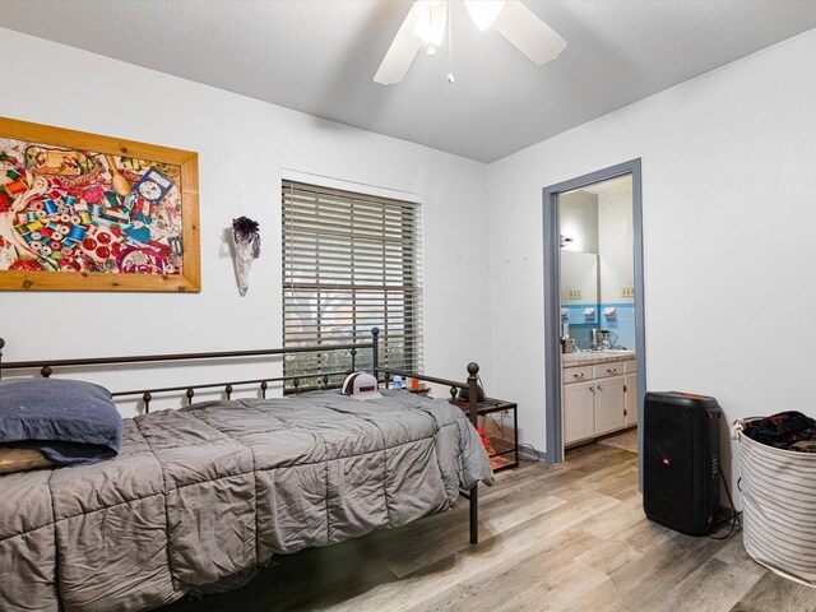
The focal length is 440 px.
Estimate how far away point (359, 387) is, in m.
2.44
